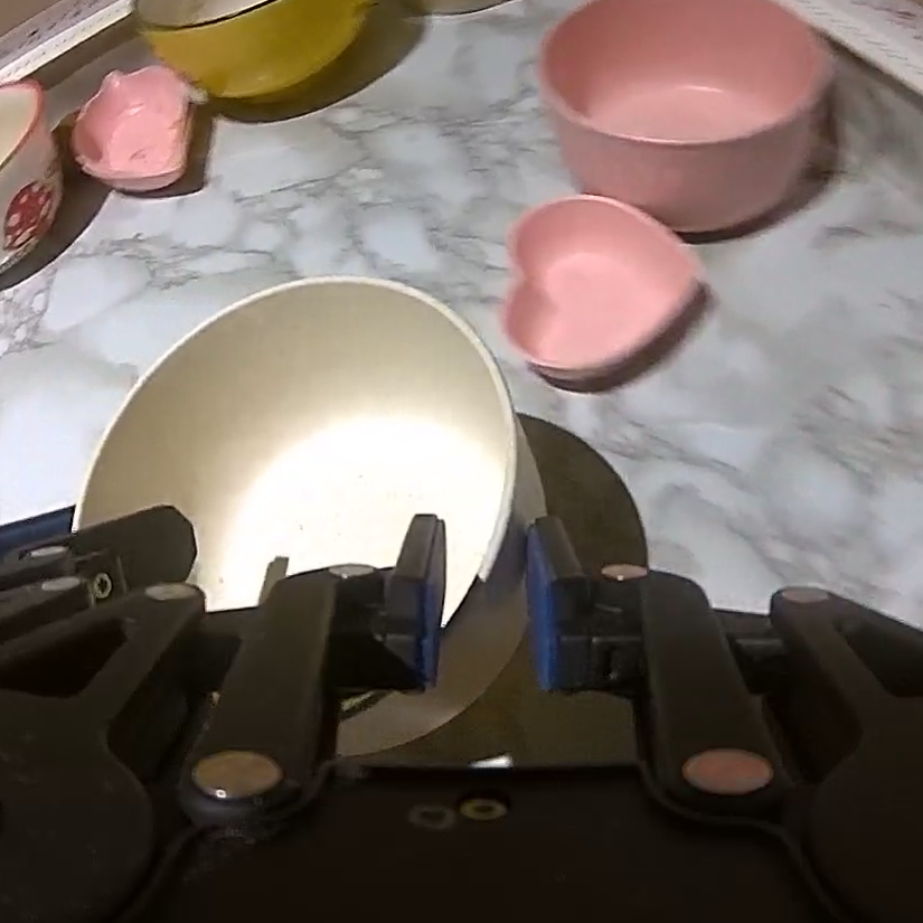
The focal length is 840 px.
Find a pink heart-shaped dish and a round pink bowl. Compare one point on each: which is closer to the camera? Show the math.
Pink heart-shaped dish: pixel (600, 295), depth ≈ 30.6 cm
Round pink bowl: pixel (684, 105), depth ≈ 35.4 cm
Compare the depths: 30.6 < 35.4
Answer: pink heart-shaped dish
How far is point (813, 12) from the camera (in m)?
0.309
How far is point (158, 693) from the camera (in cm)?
7.1
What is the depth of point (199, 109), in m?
0.448
